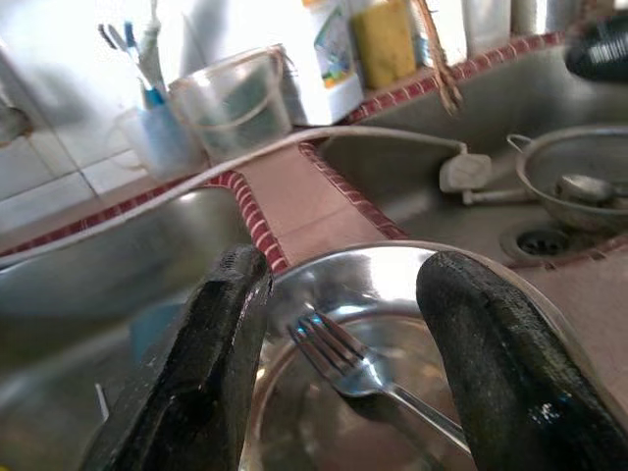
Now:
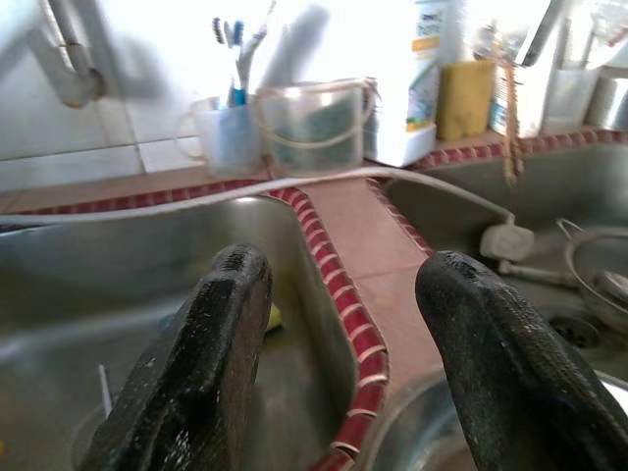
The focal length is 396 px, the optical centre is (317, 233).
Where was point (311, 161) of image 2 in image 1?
[237, 140]
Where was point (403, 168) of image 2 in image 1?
[335, 124]
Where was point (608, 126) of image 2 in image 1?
[538, 30]
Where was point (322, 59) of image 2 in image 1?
[233, 40]
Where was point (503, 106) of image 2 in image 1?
[426, 39]
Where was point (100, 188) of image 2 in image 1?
[56, 220]
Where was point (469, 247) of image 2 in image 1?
[431, 188]
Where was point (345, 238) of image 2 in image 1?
[275, 204]
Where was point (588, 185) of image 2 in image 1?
[534, 96]
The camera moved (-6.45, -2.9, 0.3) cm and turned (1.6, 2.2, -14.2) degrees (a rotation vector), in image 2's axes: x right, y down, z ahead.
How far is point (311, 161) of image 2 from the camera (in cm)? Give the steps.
Match in image 1: (237, 140)
Lens distortion: small
With the camera's turn undone = (237, 140) rotated by (-1.6, -2.2, 14.2) degrees = (246, 132)
Disparity in x = 246 - 311 = -65 px
Pixels from centre = 246 - 317 = -71 px
Depth = (focal length · move right - pixels from centre · move ahead) / disparity = (396 · (-6.45) - (-71) · 0.3) / (-65) = (-2554.2 - (-21.3)) / (-65) = -2532.9 / (-65) = 39.0 cm
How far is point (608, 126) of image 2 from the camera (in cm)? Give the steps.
Match in image 1: (538, 30)
Lens distortion: small
With the camera's turn undone = (538, 30) rotated by (-1.6, -2.2, 14.2) degrees = (556, 104)
Disparity in x = 556 - 608 = -52 px
Pixels from centre = 556 - 317 = 239 px
Depth = (focal length · move right - pixels from centre · move ahead) / disparity = (396 · (-6.45) - 239 · 0.3) / (-52) = (-2554.2 - 71.7) / (-52) = -2625.9 / (-52) = 50.5 cm
